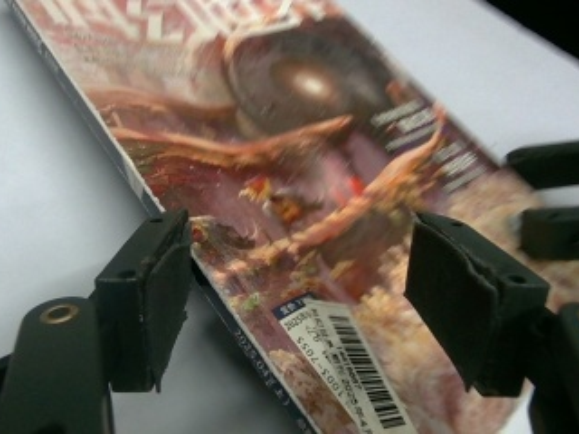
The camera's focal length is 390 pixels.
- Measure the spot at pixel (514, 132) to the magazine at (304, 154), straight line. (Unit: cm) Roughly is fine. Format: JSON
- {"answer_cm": 18}
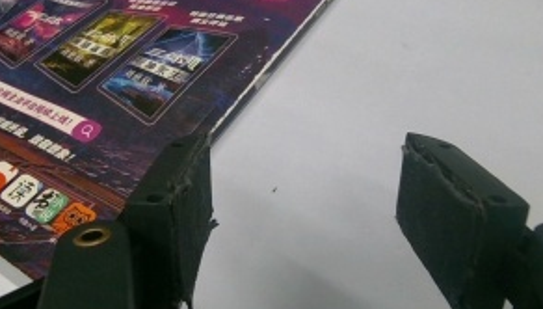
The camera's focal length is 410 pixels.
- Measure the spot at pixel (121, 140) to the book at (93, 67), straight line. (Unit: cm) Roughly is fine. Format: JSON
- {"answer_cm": 6}
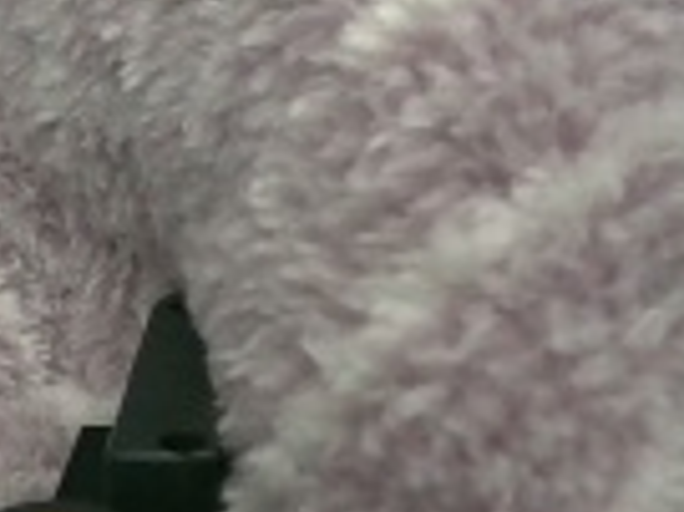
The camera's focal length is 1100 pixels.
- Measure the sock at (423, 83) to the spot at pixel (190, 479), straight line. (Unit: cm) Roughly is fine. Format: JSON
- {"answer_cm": 3}
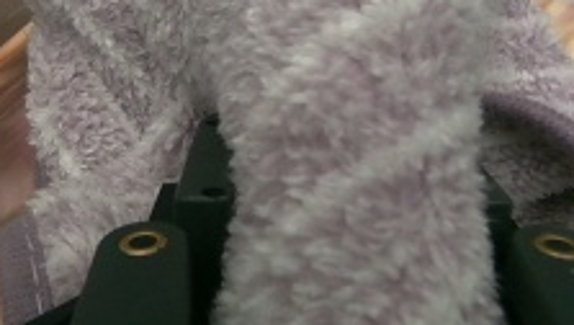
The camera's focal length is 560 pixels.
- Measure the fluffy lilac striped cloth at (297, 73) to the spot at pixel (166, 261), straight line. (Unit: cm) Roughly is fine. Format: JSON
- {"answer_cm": 3}
